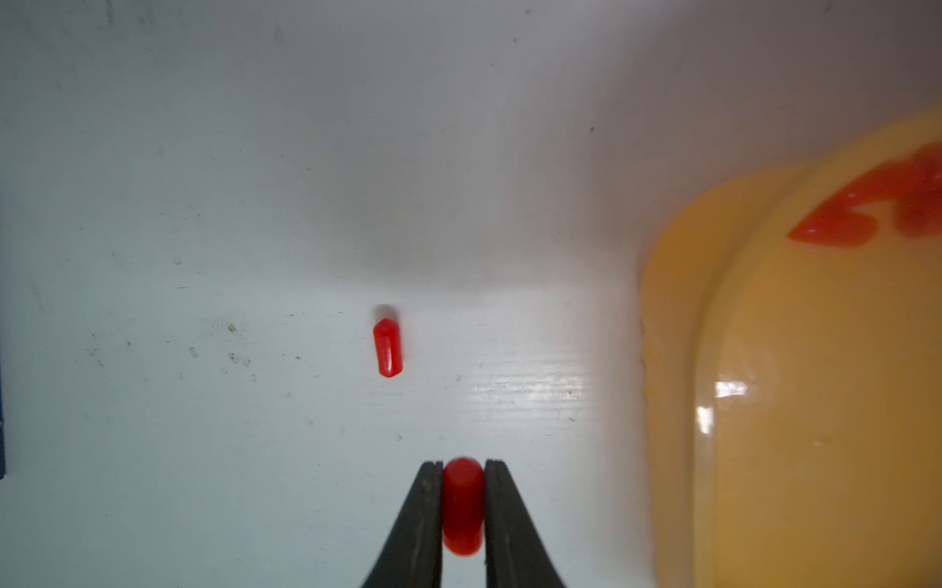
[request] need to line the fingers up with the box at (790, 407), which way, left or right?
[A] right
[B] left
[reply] [A] right
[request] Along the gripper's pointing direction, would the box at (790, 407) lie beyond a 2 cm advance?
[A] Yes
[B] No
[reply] [A] Yes
